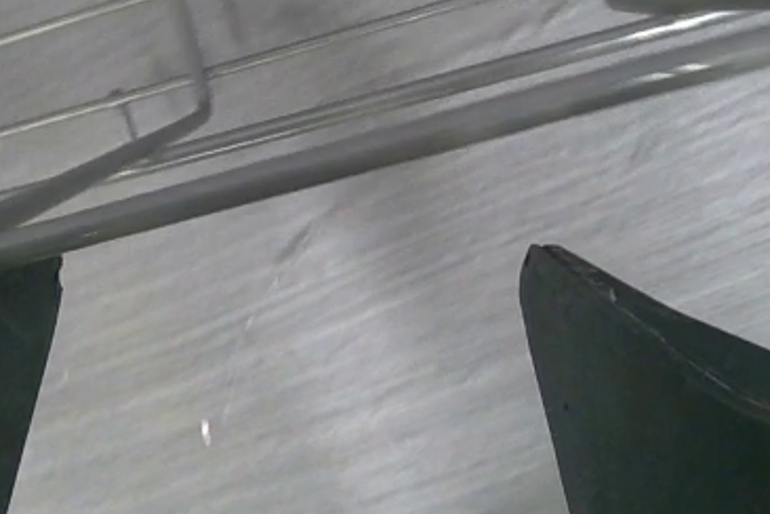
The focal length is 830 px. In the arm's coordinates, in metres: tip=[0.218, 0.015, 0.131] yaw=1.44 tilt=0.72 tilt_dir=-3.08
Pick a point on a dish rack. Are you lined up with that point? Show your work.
Dish rack: at (188, 165)
Going straight down, the gripper lands at: (356, 162)
Gap right in the picture ≈ -0.055 m
Gap up in the picture ≈ -0.002 m
Picture right, in the arm's axes = (cos(yaw), sin(yaw)) = (cos(1.44), sin(1.44)) = (0.130, 0.991)
Picture up, in the arm's axes = (-sin(yaw), cos(yaw)) = (-0.991, 0.130)
Move = gap right · picture right + gap up · picture up = -0.055 · (0.130, 0.991) + (-0.002) · (-0.991, 0.130) = (-0.005, -0.055) m
Target = tip + move = (0.218, 0.015) + (-0.005, -0.055) = (0.213, -0.040) m
Distance to move = √((-0.005)² + (-0.055)²) = 0.055 m
Lined up (within 0.02 m)? 0.055 ≥ 0.02, so no
